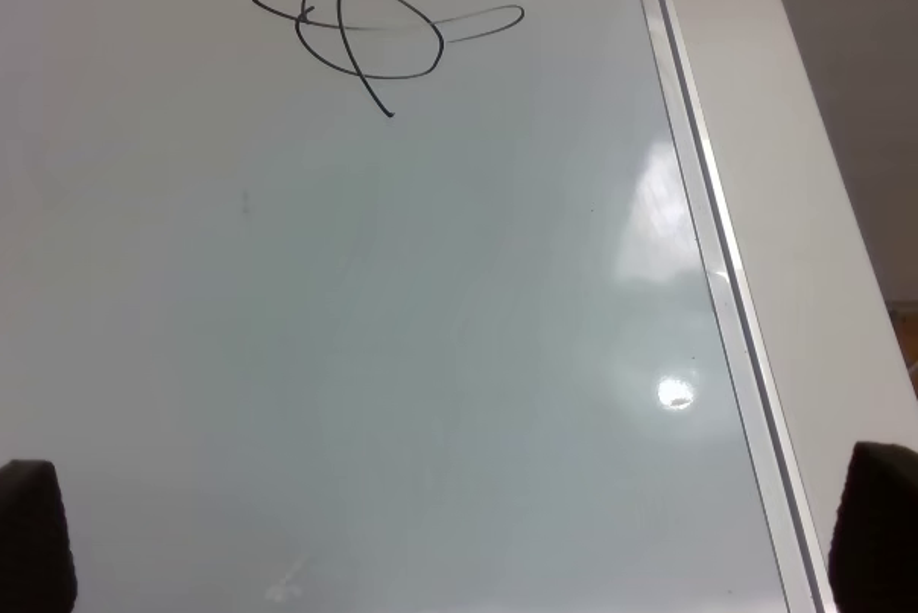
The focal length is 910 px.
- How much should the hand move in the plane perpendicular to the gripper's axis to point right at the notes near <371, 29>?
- left by 34mm, up by 26mm
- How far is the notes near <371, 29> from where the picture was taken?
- 505mm
